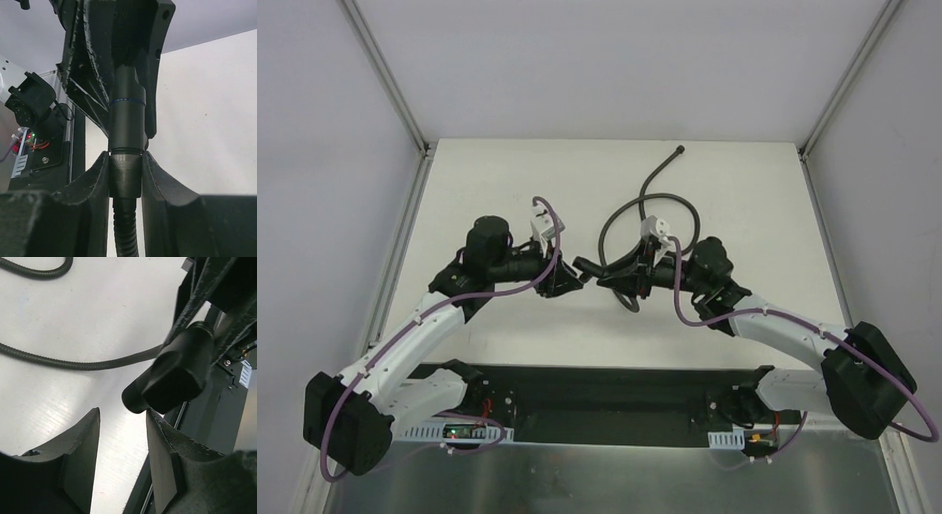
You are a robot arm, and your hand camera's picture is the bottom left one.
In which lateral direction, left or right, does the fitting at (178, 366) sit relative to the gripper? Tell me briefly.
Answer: I'd say right.
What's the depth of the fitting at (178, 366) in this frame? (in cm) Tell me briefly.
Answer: 7.9 cm, roughly.
